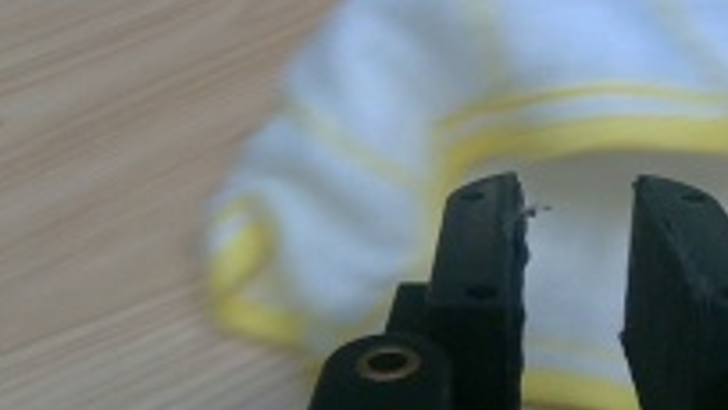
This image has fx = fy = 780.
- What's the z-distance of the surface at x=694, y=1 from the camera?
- 164 mm
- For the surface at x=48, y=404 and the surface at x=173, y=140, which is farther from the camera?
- the surface at x=173, y=140
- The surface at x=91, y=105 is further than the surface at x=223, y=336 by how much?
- 41 mm
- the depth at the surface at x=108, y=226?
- 183 mm
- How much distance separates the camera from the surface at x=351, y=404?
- 68 mm
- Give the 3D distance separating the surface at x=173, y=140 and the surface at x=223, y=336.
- 55 mm
